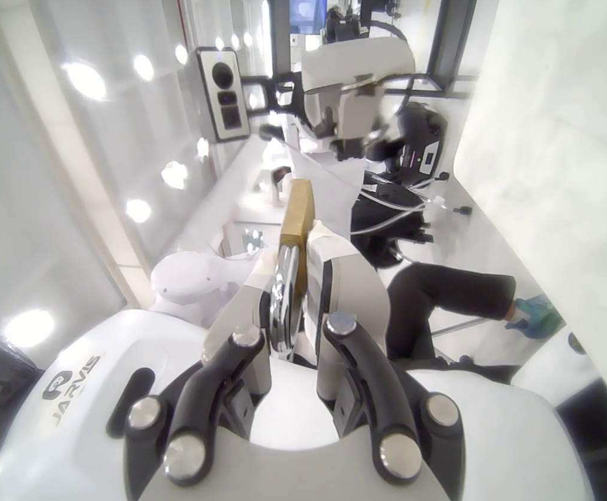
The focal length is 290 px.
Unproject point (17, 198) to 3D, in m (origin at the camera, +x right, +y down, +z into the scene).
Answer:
(-3.107, -0.571, 2.963)

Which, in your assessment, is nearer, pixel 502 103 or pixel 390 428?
pixel 390 428

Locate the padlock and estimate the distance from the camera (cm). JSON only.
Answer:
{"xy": [299, 207], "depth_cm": 12.6}

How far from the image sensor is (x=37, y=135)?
10.384 feet

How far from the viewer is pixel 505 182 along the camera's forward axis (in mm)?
359

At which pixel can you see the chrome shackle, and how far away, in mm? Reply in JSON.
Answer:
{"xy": [286, 300], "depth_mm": 103}

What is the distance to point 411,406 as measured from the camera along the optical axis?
7.3 cm

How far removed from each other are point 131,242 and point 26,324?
1.545 metres

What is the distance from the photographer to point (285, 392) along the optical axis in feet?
1.034

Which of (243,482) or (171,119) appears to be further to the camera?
(171,119)

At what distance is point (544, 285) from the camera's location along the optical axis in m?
0.276

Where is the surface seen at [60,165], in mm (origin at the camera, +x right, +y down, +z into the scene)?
(-3014, -1061, 3470)

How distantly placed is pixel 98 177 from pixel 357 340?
4.556 metres

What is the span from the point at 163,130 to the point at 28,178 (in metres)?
2.085

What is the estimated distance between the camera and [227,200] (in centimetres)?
538.0

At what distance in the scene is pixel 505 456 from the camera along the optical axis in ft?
0.840

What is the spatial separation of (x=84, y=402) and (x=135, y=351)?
0.210ft

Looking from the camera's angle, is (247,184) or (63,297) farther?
(247,184)

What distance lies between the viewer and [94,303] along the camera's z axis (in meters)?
3.939
